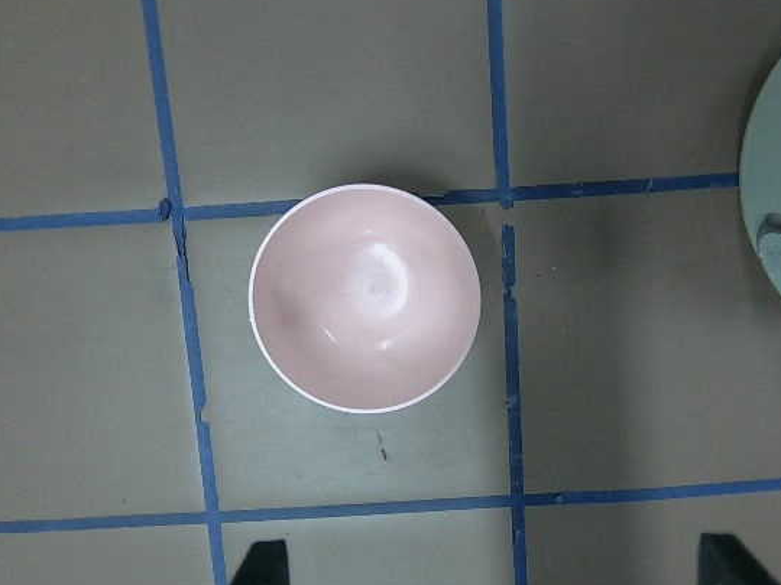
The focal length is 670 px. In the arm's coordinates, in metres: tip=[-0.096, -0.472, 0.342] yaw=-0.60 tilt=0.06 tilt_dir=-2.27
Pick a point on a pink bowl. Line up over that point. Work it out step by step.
Pink bowl: pixel (366, 288)
Going straight down, the gripper lands at: (457, 329)
Error right in the image: about -0.065 m
Error up in the image: about 0.024 m
Image right, in the arm's axes = (cos(yaw), sin(yaw)) = (cos(-0.60), sin(-0.60)) = (0.825, -0.565)
Image up, in the arm's axes = (-sin(yaw), cos(yaw)) = (0.565, 0.825)
Move = error right * image right + error up * image up = -0.065 * (0.825, -0.565) + 0.024 * (0.565, 0.825) = (-0.040, 0.057) m
New position = tip + move = (-0.096, -0.472) + (-0.040, 0.057) = (-0.136, -0.415) m
Length of the move = sqrt((-0.040)^2 + 0.057^2) = 0.070 m
Already lined up (within 0.02 m)? 0.070 >= 0.02, so no
